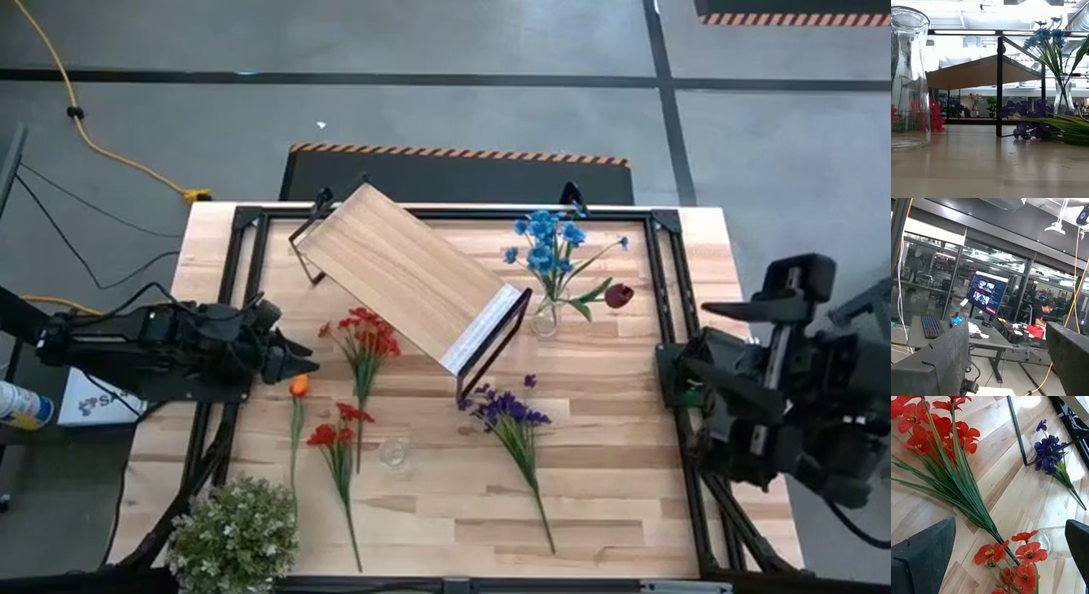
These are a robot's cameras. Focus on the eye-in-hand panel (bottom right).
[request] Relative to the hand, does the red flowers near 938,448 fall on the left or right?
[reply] Should be left.
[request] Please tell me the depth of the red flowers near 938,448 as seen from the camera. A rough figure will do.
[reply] Around 0.19 m.
